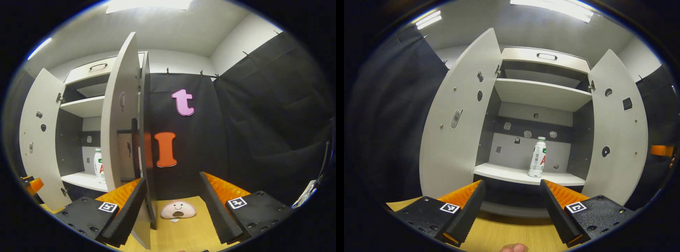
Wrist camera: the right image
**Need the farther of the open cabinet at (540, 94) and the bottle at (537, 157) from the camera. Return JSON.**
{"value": "open cabinet"}

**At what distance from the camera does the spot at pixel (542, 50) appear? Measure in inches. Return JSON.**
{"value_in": 18.7}

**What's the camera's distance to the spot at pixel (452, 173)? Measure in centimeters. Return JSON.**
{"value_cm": 24.2}

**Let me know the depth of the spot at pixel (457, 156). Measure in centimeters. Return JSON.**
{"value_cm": 27.0}

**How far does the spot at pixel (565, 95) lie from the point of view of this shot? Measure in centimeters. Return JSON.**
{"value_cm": 48.4}

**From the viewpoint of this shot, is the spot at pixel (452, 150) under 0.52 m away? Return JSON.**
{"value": true}

